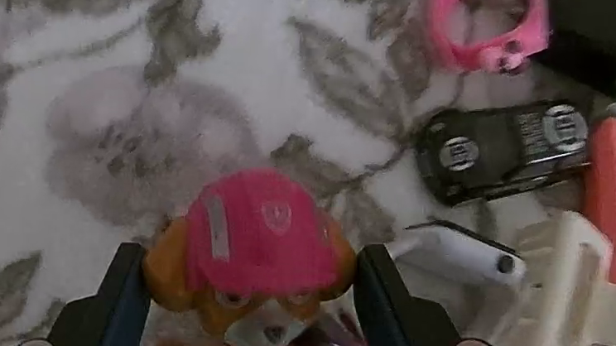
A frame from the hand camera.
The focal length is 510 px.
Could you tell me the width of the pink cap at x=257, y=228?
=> I'd say 2.9 centimeters.
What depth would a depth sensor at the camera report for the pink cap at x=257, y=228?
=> Its depth is about 10.2 centimeters.
